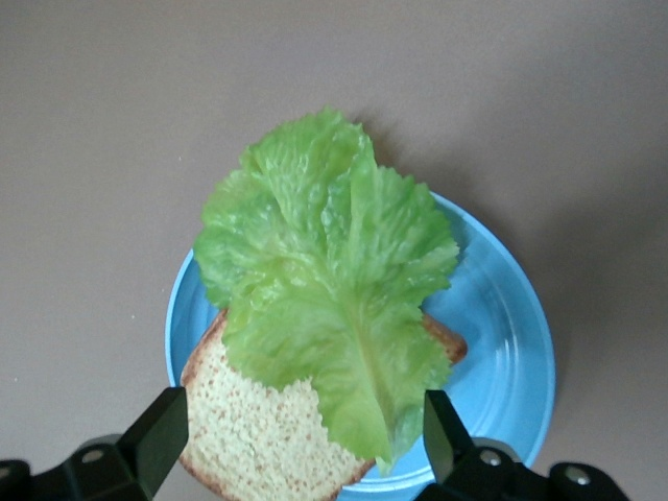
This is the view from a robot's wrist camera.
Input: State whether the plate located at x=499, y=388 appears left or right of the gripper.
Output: right
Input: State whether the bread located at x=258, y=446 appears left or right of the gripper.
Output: left
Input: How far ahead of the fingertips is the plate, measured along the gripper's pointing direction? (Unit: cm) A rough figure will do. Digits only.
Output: 4
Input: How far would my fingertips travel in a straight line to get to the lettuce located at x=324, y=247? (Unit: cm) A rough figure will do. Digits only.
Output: 6
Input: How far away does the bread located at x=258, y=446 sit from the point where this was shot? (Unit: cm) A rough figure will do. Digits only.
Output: 19
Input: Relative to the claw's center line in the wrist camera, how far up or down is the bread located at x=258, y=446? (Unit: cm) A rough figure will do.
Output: down by 4
